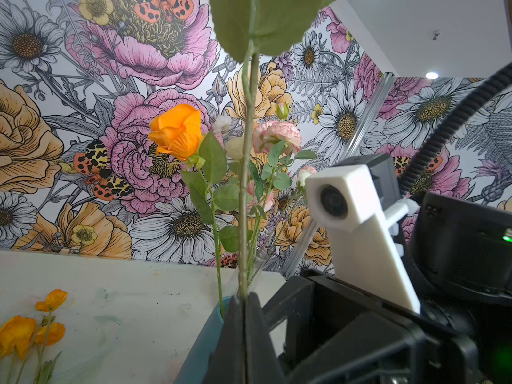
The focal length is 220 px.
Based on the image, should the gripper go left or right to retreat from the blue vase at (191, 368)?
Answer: right
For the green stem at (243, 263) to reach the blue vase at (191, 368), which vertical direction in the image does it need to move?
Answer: down
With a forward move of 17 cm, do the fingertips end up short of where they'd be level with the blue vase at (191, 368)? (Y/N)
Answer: N
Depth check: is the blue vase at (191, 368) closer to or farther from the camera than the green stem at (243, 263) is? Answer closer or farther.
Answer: farther
